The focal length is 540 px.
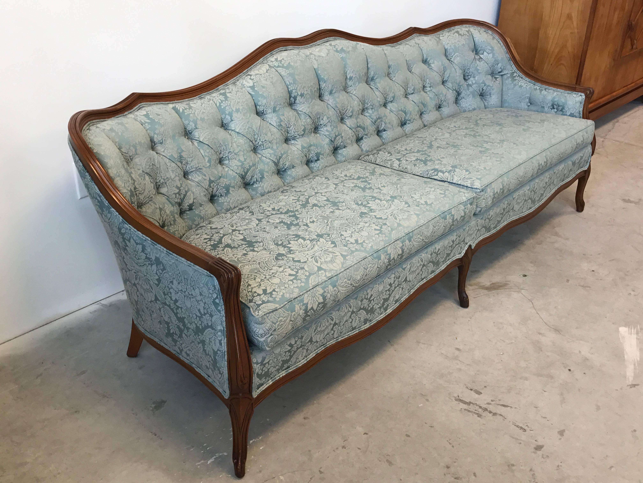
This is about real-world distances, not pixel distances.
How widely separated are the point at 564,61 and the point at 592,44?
0.55 feet

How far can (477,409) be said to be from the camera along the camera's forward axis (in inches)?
61.0

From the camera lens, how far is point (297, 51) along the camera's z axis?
6.66 feet

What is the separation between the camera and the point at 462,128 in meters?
2.34

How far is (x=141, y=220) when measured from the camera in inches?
53.1

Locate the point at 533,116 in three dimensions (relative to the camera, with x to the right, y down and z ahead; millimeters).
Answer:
(977, -575, 2475)

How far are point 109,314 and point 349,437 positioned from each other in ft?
3.48

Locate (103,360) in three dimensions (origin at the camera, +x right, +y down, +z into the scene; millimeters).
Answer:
(-724, 394, 1788)

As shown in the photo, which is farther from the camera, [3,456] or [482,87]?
[482,87]

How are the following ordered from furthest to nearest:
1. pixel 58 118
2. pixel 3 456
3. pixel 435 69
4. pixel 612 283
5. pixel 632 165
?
1. pixel 632 165
2. pixel 435 69
3. pixel 612 283
4. pixel 58 118
5. pixel 3 456

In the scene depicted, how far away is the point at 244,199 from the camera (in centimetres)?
184

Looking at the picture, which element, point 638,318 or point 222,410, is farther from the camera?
point 638,318

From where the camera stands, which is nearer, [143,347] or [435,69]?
[143,347]

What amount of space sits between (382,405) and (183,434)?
0.57 m

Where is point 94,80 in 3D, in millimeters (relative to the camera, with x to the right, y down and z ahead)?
(-755, -533, 1787)

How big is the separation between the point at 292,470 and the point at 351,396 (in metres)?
0.31

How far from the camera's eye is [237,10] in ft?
6.67

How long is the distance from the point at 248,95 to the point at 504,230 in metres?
1.12

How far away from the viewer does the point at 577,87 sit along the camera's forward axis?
8.16 feet

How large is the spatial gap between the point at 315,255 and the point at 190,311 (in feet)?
1.17

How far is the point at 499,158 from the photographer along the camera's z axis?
2029 millimetres

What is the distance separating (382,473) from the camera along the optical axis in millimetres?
1364

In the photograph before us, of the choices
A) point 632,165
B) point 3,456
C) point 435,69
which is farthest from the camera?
point 632,165
